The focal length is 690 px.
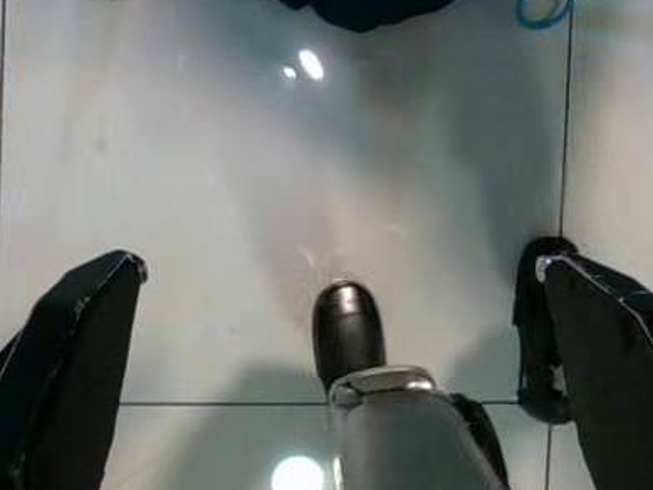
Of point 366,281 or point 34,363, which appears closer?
point 34,363

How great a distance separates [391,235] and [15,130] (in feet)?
1.134

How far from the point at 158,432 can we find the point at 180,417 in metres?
0.024

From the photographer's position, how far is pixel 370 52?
23.50 inches

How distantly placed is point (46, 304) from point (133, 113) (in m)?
0.521

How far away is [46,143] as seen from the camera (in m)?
0.572

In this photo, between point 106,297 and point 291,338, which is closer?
point 106,297

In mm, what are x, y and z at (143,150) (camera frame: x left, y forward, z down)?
(161, 586, -83)

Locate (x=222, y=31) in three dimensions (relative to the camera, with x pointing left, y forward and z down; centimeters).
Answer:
(9.1, 57.4, -18.6)

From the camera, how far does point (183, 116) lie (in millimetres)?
586

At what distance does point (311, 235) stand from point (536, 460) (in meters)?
0.314

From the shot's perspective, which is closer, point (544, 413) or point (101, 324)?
point (101, 324)

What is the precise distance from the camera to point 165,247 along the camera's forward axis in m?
0.603

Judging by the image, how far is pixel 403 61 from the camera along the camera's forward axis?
604 mm

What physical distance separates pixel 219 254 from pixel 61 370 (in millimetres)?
537

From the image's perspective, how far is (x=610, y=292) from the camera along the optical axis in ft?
0.317

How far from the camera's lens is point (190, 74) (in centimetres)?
58.0

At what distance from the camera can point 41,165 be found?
57.5 cm

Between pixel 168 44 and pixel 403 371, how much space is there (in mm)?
357

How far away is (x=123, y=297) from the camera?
103 millimetres

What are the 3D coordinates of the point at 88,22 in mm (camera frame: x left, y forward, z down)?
(204, 559, -190)
